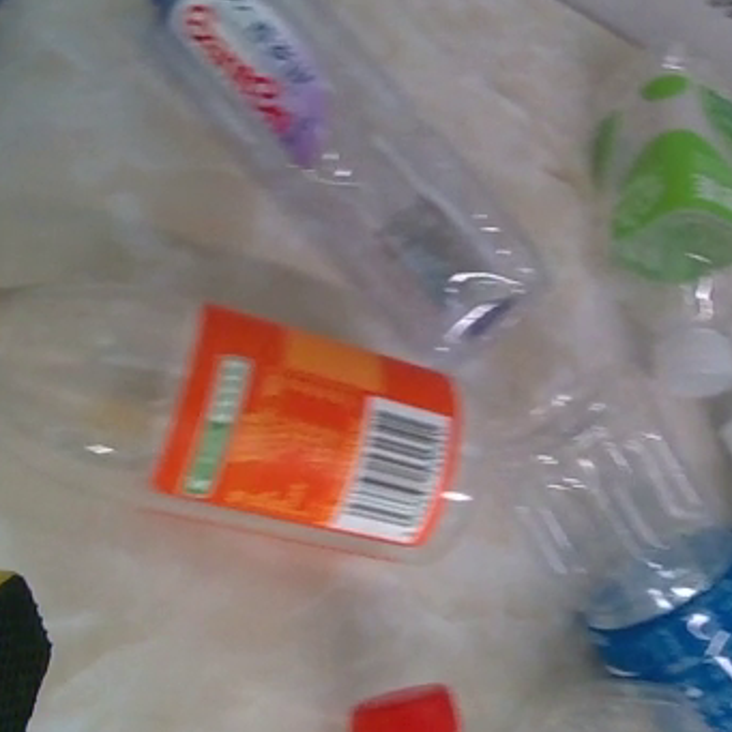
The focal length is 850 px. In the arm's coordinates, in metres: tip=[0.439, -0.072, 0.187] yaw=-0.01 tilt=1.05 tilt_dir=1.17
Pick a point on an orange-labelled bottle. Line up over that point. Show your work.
Orange-labelled bottle: at (301, 428)
Going straight down, the gripper lands at: (93, 686)
Gap right in the picture ≈ 0.026 m
Gap up in the picture ≈ 0.059 m
Picture right, in the arm's axes = (cos(yaw), sin(yaw)) = (cos(-0.01), sin(-0.01)) = (1.000, -0.010)
Picture up, in the arm's axes = (-sin(yaw), cos(yaw)) = (0.010, 1.000)
Move = gap right × picture right + gap up × picture up = 0.026 × (1.000, -0.010) + 0.059 × (0.010, 1.000) = (0.027, 0.059) m
Goal = tip + move = (0.439, -0.072) + (0.027, 0.059) = (0.466, -0.013) m
Length of the move = √(0.027² + 0.059²) = 0.065 m
Lined up already (within 0.02 m)? 0.065 ≥ 0.02, so no
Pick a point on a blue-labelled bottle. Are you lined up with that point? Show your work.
Blue-labelled bottle: at (720, 617)
Going straight down, the gripper lands at: (93, 686)
Gap right in the picture ≈ 0.171 m
Gap up in the picture ≈ 0.023 m
Picture right, in the arm's axes = (cos(yaw), sin(yaw)) = (cos(-0.01), sin(-0.01)) = (1.000, -0.010)
Picture up, in the arm's axes = (-sin(yaw), cos(yaw)) = (0.010, 1.000)
Move = gap right × picture right + gap up × picture up = 0.171 × (1.000, -0.010) + 0.023 × (0.010, 1.000) = (0.171, 0.021) m
Goal = tip + move = (0.439, -0.072) + (0.171, 0.021) = (0.610, -0.051) m
Length of the move = √(0.171² + 0.021²) = 0.172 m
Lined up (within 0.02 m)? 0.172 ≥ 0.02, so no
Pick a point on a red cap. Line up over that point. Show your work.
Red cap: at (408, 730)
Going straight down, the gripper lands at: (93, 686)
Gap right in the picture ≈ 0.072 m
Gap up in the picture ≈ -0.010 m
Picture right, in the arm's axes = (cos(yaw), sin(yaw)) = (cos(-0.01), sin(-0.01)) = (1.000, -0.010)
Picture up, in the arm's axes = (-sin(yaw), cos(yaw)) = (0.010, 1.000)
Move = gap right × picture right + gap up × picture up = 0.072 × (1.000, -0.010) + (-0.010) × (0.010, 1.000) = (0.072, -0.011) m
Goal = tip + move = (0.439, -0.072) + (0.072, -0.011) = (0.511, -0.083) m
Length of the move = √(0.072² + (-0.011)²) = 0.073 m
Lined up already (within 0.02 m)? 0.073 ≥ 0.02, so no
